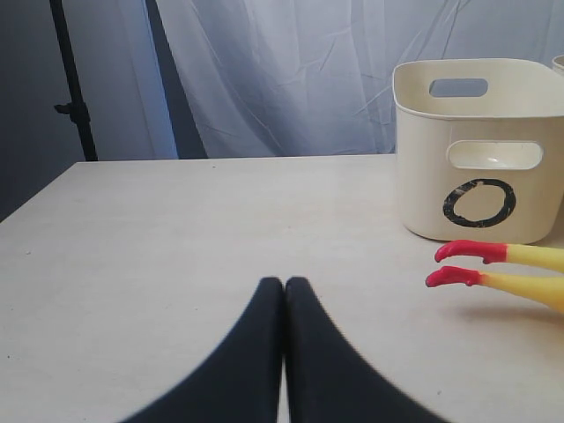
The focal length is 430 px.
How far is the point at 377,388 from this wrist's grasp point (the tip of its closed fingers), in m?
0.053

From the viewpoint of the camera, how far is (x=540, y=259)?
0.344 metres

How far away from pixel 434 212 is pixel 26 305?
41.7 cm

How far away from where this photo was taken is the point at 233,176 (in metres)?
0.650

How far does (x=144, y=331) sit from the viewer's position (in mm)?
385

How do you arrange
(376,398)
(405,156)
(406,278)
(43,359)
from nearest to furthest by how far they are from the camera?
(376,398), (43,359), (406,278), (405,156)

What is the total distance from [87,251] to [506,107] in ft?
1.827

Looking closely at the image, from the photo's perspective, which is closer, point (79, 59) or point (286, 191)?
point (286, 191)

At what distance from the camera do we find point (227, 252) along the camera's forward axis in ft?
1.575

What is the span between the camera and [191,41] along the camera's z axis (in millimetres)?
884

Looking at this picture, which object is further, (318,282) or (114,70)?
(114,70)

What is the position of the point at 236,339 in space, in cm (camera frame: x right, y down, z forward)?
(-0.9, 2.9, 8.4)

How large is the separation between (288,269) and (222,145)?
1.997 ft

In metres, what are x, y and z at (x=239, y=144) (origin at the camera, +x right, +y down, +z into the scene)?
(-0.095, -0.108, 0.991)

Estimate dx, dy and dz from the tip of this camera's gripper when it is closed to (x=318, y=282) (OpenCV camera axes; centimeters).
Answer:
(3.5, 5.7, 30.6)

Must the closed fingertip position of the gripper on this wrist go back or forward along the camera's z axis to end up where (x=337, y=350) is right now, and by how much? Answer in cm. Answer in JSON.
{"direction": "back", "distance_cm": 3.9}

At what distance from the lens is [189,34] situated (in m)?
0.877

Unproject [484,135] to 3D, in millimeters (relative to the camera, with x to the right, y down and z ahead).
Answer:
(181, -50, 390)

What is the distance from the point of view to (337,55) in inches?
30.43

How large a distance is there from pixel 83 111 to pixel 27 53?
0.323 metres

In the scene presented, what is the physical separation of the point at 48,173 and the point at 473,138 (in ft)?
3.500

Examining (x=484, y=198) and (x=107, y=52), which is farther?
(x=107, y=52)

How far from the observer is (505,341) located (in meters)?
0.348

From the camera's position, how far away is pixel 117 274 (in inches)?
18.15

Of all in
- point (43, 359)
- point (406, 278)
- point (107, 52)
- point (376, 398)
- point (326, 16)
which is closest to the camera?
point (376, 398)

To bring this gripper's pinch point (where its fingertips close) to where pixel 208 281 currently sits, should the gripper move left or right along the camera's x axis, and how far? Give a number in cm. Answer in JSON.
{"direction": "left", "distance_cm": 7.5}

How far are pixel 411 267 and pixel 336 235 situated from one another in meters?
0.093
